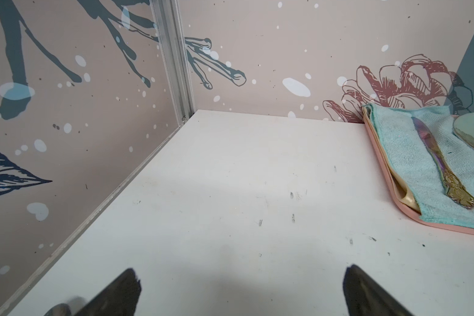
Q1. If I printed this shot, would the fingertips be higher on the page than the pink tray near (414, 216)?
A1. No.

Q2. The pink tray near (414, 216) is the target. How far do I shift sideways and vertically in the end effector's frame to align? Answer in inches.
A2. It's 7.7 inches to the right and 2.6 inches down in the gripper's frame.

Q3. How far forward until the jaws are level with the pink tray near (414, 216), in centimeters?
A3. Around 11.3 centimeters to go.

